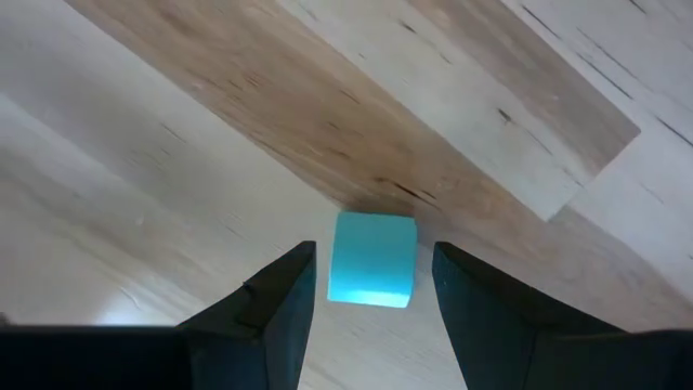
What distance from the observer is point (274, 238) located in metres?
0.142

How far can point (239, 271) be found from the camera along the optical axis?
148 millimetres

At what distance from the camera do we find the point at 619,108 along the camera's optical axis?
12.0 cm

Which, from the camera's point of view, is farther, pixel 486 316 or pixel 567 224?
pixel 567 224

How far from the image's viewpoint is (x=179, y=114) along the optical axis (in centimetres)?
13.0

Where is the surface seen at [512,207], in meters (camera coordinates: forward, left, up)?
(0.132, -0.062, -0.003)

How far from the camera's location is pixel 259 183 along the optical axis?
0.136 m

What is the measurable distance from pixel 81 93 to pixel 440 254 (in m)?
0.141

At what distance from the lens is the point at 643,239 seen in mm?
132

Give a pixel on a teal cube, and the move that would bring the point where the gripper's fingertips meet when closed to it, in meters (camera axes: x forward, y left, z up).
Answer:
(371,260), offset (0.012, 0.002, -0.003)

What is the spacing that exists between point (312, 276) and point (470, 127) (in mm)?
77

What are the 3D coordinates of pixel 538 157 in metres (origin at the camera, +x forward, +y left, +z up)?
(0.126, -0.069, 0.015)

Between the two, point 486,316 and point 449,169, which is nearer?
point 486,316

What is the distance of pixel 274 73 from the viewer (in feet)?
0.406

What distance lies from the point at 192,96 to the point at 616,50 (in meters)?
0.147

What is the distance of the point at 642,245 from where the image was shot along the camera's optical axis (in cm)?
13.3

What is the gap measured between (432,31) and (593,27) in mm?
52

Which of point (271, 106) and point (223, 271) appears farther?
point (223, 271)
